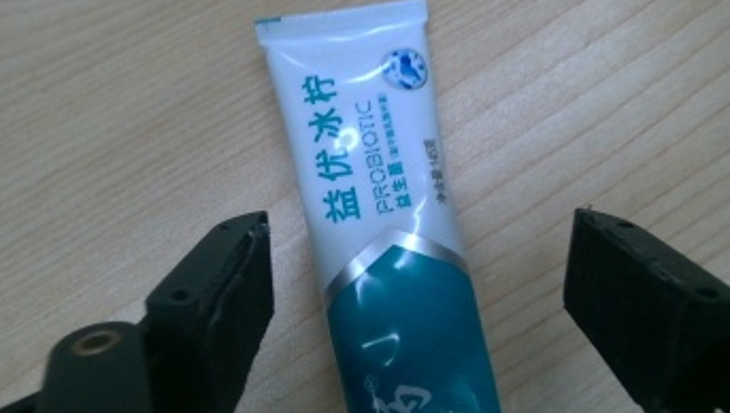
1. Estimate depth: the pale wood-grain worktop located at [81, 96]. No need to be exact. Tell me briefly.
That's 14 centimeters.
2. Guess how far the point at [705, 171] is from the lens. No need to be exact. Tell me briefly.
The camera is 12 centimeters from the point at [705, 171].
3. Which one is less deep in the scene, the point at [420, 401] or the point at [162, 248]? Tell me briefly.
I'd say the point at [420, 401].
